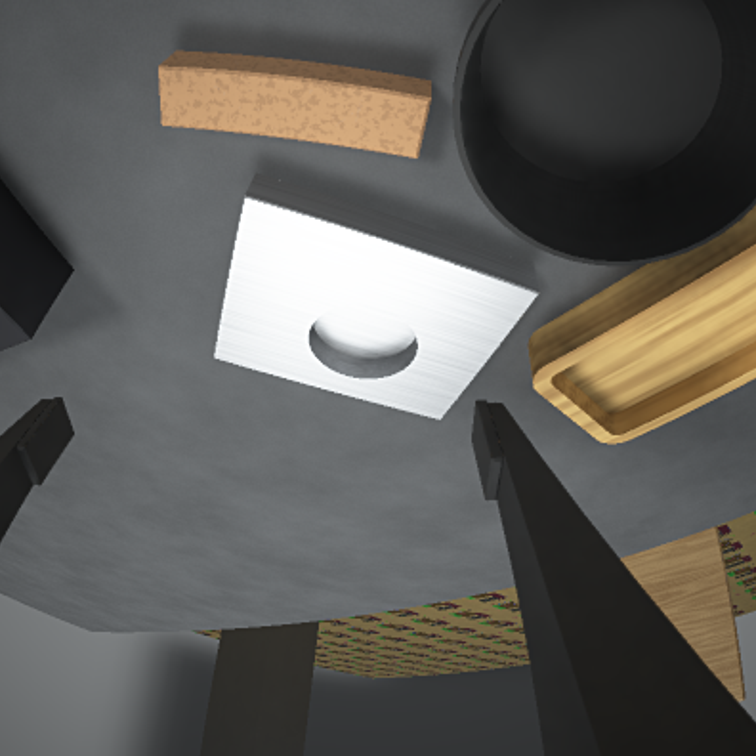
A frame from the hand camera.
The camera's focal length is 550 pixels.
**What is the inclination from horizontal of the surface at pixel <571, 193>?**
70 deg.

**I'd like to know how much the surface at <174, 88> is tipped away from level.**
0 deg.

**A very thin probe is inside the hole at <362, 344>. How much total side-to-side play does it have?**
3.9 centimetres.

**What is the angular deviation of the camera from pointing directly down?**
52 deg.

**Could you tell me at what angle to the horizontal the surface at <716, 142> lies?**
71 deg.

